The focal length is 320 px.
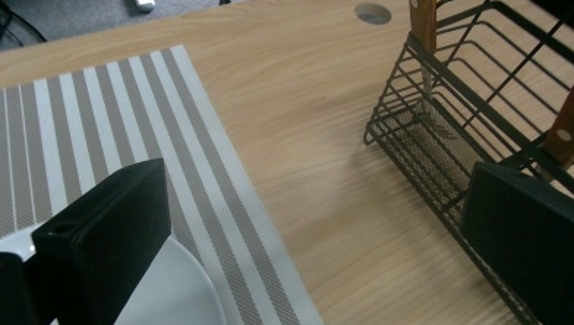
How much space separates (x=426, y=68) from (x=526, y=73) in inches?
10.85

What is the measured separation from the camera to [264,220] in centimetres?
25.3

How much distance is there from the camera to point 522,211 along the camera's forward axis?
0.229 feet

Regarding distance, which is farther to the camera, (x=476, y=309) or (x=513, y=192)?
(x=476, y=309)

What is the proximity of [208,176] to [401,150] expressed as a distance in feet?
0.587

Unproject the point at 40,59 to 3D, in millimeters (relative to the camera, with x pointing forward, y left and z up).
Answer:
(327, 257, 108)

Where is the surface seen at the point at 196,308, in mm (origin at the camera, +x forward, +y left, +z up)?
(204, 58, -94)

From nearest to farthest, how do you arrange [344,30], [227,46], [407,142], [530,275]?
[530,275] < [407,142] < [227,46] < [344,30]

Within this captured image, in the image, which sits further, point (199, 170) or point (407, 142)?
point (407, 142)

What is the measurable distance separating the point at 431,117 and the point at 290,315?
0.227 m

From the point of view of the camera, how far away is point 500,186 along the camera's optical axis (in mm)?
76

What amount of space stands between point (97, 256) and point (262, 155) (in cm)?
22.7

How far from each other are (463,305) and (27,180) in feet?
1.155

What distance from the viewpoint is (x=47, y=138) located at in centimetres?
27.7

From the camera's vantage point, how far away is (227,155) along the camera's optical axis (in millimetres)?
283

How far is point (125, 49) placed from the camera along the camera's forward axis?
13.59 inches

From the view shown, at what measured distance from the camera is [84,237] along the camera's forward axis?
0.190 feet

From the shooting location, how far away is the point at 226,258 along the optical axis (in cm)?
23.5

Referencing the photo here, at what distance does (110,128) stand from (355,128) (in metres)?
0.229

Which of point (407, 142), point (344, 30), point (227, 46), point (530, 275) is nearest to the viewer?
point (530, 275)

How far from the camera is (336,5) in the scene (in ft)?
1.392

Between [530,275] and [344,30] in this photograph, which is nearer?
[530,275]

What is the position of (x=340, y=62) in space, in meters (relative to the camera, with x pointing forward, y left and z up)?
(0.363, -0.061, 0.115)
